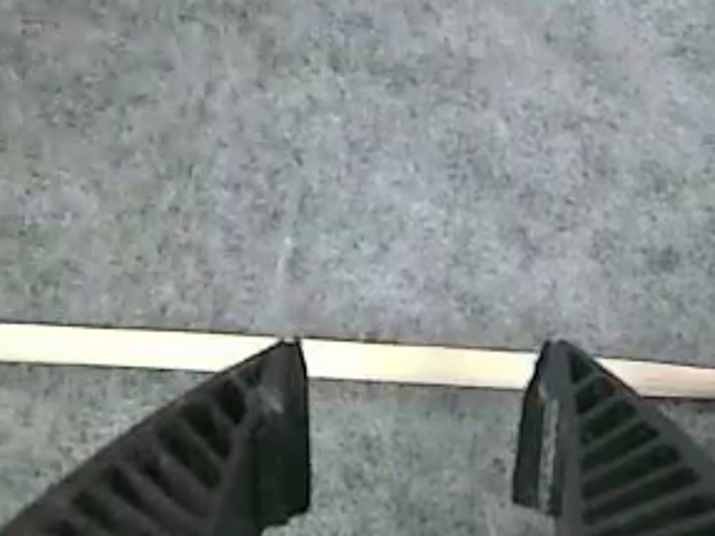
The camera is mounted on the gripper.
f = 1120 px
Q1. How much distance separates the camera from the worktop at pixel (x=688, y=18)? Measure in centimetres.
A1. That's 20.1 centimetres.

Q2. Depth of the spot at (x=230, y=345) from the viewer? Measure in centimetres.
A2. Close to 17.8 centimetres.

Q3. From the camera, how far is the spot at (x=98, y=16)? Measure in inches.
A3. Looks like 7.8 inches.

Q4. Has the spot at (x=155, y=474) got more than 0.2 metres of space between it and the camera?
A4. Nope.

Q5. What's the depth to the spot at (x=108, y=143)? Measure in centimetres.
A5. It's roughly 18.9 centimetres from the lens.

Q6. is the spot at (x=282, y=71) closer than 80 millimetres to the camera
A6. Nope.

